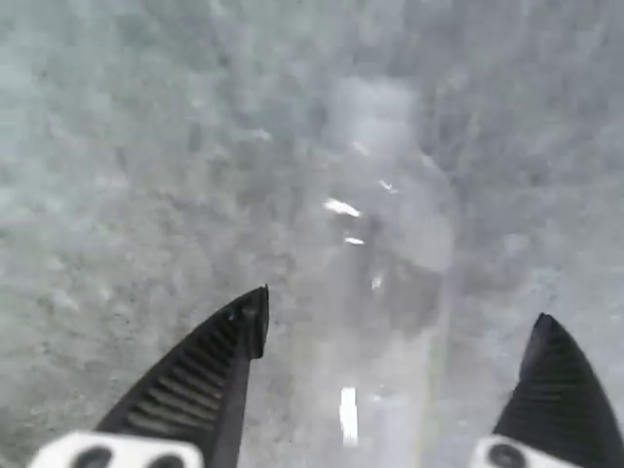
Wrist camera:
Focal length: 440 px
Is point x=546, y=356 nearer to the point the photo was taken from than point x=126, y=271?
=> Yep.
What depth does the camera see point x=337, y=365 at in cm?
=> 15.8 centimeters.
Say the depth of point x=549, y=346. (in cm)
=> 10.4 centimeters.
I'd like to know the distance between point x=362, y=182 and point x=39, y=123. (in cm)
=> 9.2 centimeters.
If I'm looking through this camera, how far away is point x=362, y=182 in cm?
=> 13.3 centimeters.
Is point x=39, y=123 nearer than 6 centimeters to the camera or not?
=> Nope.
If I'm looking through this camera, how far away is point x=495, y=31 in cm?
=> 11.9 centimeters.
